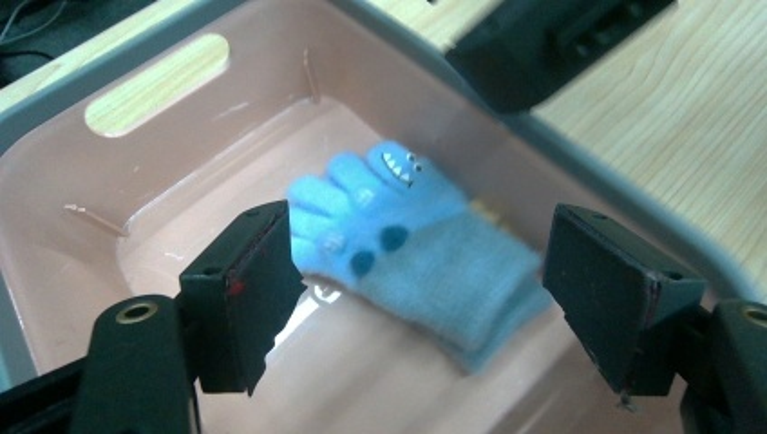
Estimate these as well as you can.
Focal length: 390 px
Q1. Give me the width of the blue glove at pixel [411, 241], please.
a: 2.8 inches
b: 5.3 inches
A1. a

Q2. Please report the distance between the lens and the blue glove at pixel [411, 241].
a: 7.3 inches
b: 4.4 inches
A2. a

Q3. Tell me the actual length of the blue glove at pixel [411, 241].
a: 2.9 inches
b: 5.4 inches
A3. b

